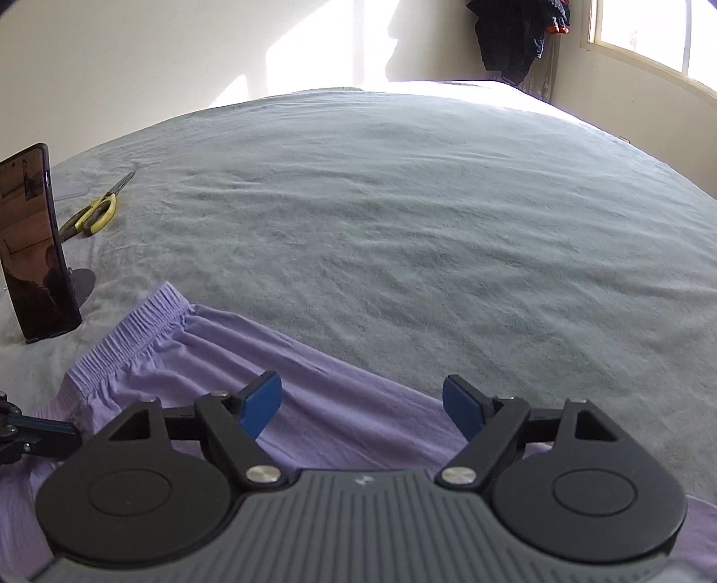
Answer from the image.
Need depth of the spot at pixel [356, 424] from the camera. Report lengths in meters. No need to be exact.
0.16 meters or so.
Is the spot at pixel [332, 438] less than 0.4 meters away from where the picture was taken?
yes
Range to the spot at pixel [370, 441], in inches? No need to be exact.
Approximately 6 inches.
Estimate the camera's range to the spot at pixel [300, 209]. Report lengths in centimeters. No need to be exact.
I'd estimate 32 centimeters.
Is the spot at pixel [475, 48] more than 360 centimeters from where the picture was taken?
no
